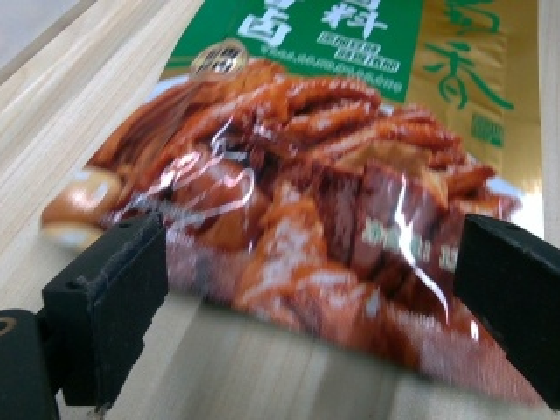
distance from camera to the spot at pixel [72, 396] (millimeters)?
Maybe 66 mm.
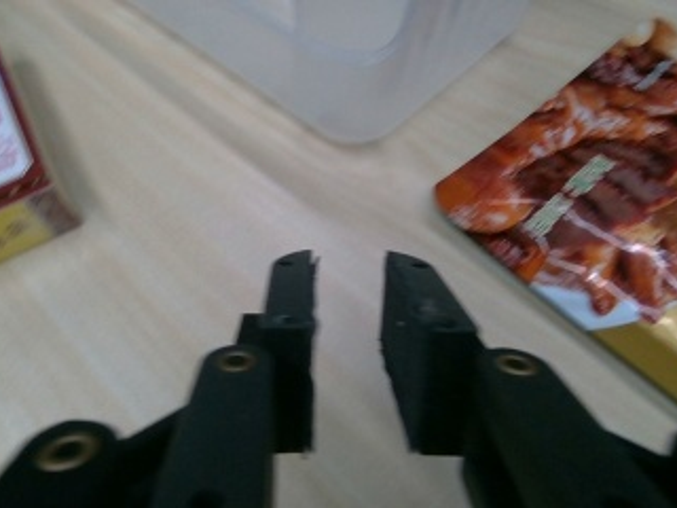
distance from camera to the spot at pixel [455, 81] (millimeters)?
Maybe 223 mm.
